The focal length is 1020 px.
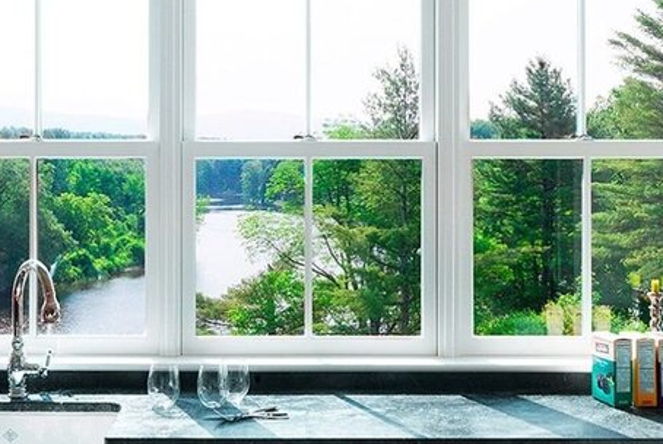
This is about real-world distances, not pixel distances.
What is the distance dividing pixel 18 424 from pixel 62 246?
0.55m

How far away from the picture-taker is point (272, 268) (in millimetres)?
3028

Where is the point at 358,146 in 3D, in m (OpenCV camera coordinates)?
(0.08, -0.22, 3.00)

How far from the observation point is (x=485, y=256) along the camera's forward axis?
10.1ft

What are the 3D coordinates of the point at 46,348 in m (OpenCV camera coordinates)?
(-0.85, 0.37, 2.97)

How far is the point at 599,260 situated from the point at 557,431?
29.8 inches

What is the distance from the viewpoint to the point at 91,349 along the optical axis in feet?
9.78

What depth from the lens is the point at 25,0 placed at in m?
2.93

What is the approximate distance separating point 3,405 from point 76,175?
2.29ft

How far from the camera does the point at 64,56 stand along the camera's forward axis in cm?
295

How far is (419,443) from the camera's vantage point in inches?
93.7

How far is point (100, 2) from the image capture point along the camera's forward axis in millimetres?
2950

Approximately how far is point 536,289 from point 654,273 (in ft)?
1.15

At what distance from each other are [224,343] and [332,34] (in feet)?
3.18

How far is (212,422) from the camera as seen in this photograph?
8.17ft

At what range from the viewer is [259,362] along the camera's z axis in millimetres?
2908

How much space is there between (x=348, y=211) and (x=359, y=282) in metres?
0.22

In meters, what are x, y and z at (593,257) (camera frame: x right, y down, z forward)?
(0.77, 0.10, 3.09)
